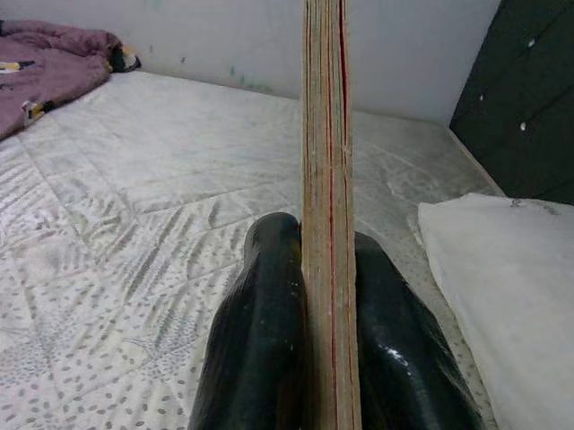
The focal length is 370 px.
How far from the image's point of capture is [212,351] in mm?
63

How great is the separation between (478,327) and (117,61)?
133.3cm

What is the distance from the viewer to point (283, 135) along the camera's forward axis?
1051 millimetres

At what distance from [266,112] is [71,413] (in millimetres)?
987

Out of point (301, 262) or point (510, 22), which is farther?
point (510, 22)

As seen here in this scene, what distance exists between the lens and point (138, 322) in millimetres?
474

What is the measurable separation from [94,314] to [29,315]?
76mm

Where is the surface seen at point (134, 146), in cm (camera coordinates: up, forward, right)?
(16.1, 86.6, -36.6)

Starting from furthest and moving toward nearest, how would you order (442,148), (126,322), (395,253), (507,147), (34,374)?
1. (442,148)
2. (507,147)
3. (395,253)
4. (126,322)
5. (34,374)

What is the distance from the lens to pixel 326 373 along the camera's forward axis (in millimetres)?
61

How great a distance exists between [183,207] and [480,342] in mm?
537

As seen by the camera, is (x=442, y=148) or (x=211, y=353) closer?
(x=211, y=353)

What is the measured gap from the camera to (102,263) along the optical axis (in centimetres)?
54.8

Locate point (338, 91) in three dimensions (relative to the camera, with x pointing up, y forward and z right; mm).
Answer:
(26, 78, 11)

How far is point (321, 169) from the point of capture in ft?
0.243

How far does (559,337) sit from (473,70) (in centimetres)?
107.3

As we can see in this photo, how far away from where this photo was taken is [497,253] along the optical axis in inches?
21.57

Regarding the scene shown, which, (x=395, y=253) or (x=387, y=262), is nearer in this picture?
(x=387, y=262)

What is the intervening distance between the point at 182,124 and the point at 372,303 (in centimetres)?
102.5

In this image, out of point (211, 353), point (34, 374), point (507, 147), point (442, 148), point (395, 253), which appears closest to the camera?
point (211, 353)

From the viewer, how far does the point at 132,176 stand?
75.9 cm

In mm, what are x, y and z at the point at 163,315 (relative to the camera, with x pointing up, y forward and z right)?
(-137, 489, -168)

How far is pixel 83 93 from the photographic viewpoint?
1.072 m
